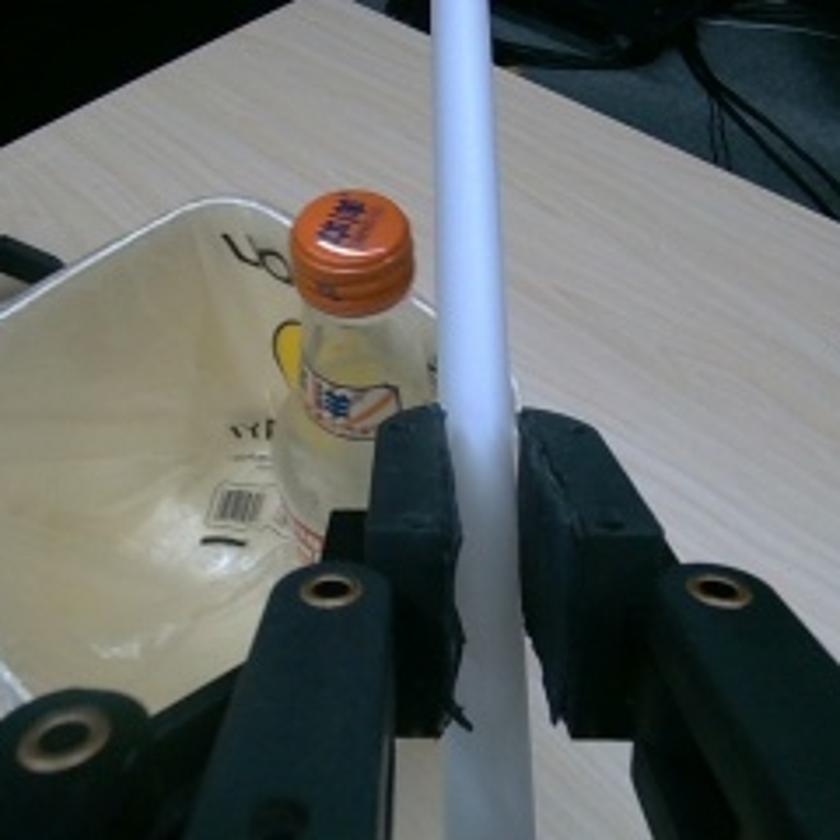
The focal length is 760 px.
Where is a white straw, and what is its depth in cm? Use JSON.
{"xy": [491, 694], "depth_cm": 9.0}
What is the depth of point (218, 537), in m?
0.352
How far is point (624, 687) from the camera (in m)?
0.079
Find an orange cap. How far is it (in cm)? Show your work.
Location: (351, 229)
Edges: (351, 190), (351, 313)
Size in pixels = 313 - 190 = 123 px
Real size ~ 2.9 cm
Distance = focal length * real size / size in pixels = 760 * 2.9 / 123 = 17.9 cm
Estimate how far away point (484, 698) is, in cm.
9.0
